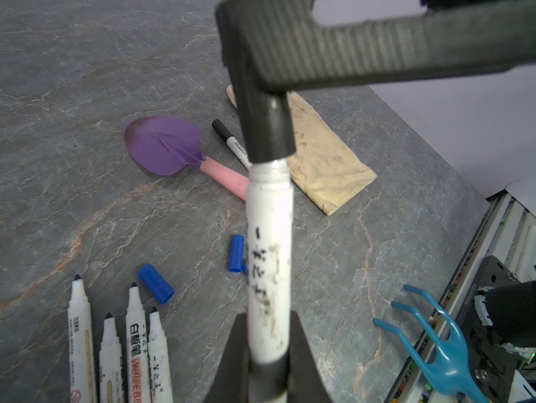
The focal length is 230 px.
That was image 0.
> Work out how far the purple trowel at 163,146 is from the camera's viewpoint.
0.247 metres
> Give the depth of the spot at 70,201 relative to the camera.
0.213 metres
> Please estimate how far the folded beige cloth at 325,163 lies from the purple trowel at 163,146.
0.224 metres
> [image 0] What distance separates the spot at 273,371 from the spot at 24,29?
0.481 metres
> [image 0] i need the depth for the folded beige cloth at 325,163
0.344 metres
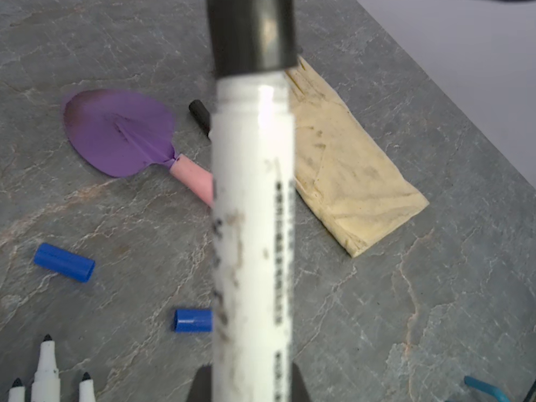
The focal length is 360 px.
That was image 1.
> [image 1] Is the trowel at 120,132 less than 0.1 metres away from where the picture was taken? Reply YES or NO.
NO
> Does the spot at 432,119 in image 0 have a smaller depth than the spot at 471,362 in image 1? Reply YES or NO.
NO
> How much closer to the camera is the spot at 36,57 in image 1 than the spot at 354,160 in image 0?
0.068 metres
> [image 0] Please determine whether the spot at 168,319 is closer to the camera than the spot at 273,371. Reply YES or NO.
NO
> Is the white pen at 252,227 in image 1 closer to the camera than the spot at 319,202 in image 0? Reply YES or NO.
YES
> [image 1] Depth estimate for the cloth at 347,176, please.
0.373 metres
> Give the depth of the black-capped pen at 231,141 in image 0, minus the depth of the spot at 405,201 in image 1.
-0.087 metres
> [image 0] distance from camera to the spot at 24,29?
0.295 metres
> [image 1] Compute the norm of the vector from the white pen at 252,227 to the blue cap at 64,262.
0.211 metres
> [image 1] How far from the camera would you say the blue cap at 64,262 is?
0.221 metres
